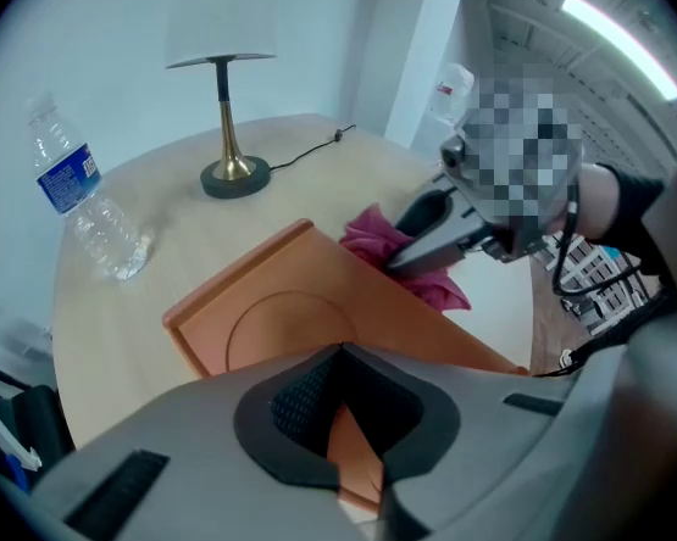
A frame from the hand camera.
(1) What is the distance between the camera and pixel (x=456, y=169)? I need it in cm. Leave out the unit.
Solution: 12.6
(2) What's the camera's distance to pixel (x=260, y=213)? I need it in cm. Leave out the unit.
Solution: 26.3
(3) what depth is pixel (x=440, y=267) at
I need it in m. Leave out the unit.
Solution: 0.153
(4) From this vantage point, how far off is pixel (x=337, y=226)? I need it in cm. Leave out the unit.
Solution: 27.6
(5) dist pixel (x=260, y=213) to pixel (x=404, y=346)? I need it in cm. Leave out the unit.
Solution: 26.0
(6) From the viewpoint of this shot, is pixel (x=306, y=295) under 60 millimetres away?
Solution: No.
